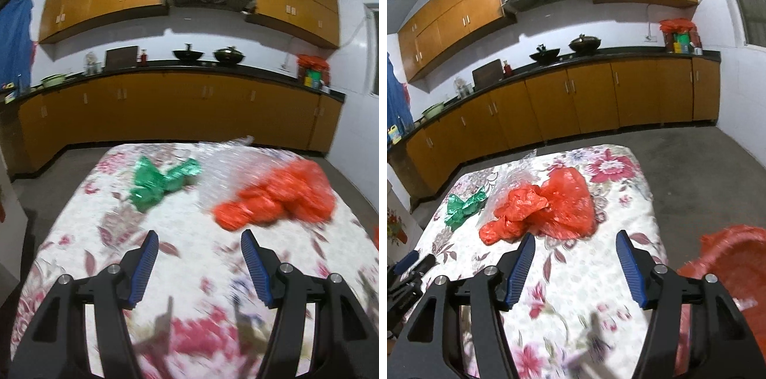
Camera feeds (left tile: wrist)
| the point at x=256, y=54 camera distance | 1.530m |
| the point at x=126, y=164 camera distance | 0.370m |
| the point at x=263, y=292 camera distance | 0.067m |
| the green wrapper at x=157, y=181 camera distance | 0.279m |
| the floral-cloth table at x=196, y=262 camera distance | 0.193m |
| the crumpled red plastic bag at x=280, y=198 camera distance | 0.231m |
